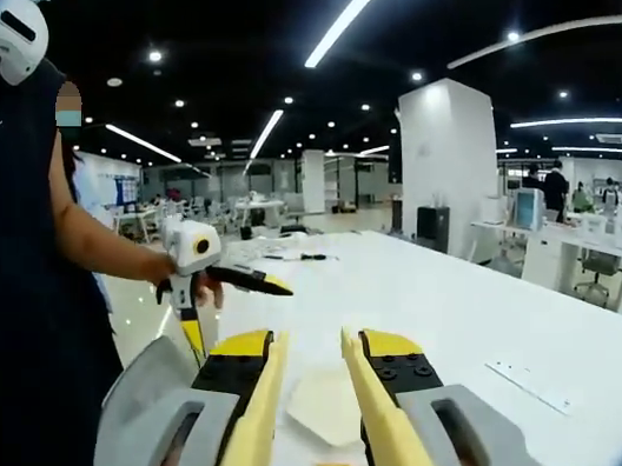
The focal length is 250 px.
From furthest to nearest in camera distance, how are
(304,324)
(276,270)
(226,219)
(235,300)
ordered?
1. (226,219)
2. (276,270)
3. (235,300)
4. (304,324)

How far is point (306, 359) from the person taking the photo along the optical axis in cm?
54.5

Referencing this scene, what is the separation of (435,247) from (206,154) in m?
5.411

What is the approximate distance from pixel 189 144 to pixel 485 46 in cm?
613.1

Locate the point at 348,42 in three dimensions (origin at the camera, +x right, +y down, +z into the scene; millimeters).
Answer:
(398, -2105, 2152)

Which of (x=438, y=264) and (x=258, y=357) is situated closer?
(x=258, y=357)

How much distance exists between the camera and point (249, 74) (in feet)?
9.275

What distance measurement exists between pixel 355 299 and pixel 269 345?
2.658 ft

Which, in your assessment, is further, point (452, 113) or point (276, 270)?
point (452, 113)

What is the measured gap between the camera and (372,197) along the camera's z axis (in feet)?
17.728

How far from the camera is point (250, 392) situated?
65mm

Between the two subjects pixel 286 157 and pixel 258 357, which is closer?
pixel 258 357

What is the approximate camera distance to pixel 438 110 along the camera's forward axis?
8.359ft

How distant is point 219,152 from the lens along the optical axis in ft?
18.485

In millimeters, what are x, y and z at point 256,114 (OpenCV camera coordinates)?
(-1046, -2219, 4246)

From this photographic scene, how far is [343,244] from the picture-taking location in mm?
1690

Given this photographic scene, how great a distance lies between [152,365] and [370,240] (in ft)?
5.256

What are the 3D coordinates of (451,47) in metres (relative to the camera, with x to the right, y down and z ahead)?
(1.581, -2.084, 1.886)

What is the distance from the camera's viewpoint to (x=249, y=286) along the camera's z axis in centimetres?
37.1

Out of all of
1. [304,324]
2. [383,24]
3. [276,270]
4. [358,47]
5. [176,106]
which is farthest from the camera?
[176,106]

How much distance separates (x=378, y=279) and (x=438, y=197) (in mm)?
2249

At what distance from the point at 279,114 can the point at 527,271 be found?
450.9 cm

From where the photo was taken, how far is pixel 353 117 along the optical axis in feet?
14.575
